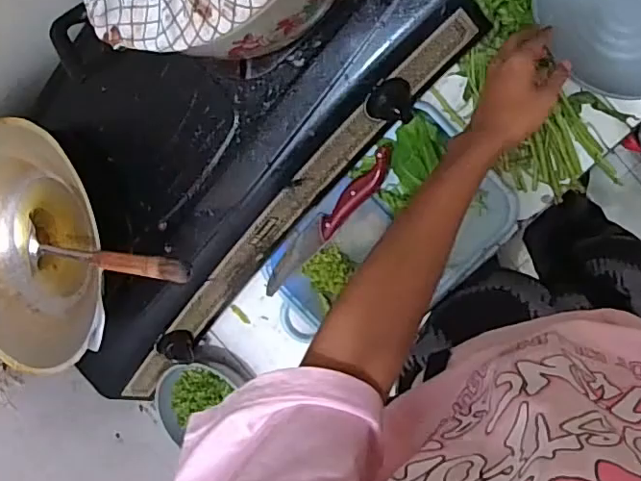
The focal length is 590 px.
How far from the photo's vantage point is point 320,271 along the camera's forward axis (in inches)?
29.72

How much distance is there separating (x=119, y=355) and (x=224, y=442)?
1.460ft

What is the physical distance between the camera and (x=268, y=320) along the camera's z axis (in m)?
0.83

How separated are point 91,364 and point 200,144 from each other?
1.201ft

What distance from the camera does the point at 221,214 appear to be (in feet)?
2.24

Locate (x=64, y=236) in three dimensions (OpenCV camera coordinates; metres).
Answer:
(-0.350, 0.000, 0.742)

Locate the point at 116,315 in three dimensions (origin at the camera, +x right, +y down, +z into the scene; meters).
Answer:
(-0.279, 0.098, 0.757)

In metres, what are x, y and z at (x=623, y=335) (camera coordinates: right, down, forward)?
(0.243, 0.082, 0.433)

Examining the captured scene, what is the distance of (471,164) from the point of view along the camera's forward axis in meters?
0.50

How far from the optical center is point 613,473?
26.6cm

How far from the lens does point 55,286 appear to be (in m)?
0.74

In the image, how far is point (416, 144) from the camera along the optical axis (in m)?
0.69

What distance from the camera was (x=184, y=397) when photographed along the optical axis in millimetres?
851

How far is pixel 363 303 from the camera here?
0.43 meters
